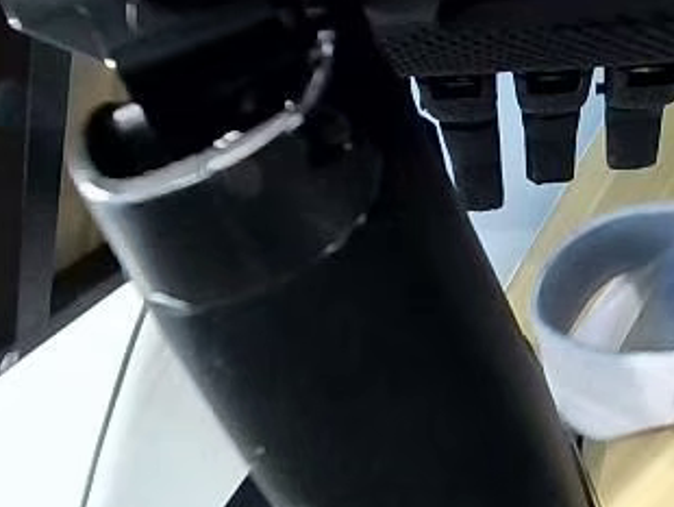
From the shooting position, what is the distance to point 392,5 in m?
0.059

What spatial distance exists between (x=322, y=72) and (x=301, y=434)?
0.109ft

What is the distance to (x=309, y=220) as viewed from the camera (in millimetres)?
56

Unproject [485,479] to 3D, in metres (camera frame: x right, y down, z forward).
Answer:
(0.016, 0.024, 0.068)

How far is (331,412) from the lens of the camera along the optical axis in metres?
0.063

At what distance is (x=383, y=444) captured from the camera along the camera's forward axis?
0.215 ft

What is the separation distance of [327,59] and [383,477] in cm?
4.1

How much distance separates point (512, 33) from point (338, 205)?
0.026 metres

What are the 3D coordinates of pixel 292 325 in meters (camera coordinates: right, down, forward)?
(-0.004, 0.006, 0.059)

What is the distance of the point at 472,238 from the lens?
0.211ft

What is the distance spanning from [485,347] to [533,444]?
1.5cm

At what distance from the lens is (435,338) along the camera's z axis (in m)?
0.061

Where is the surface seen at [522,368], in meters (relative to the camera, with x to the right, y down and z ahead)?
(0.020, 0.012, 0.068)

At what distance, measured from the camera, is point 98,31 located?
0.197ft

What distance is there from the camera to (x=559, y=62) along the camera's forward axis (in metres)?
0.073

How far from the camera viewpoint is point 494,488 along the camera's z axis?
69 mm
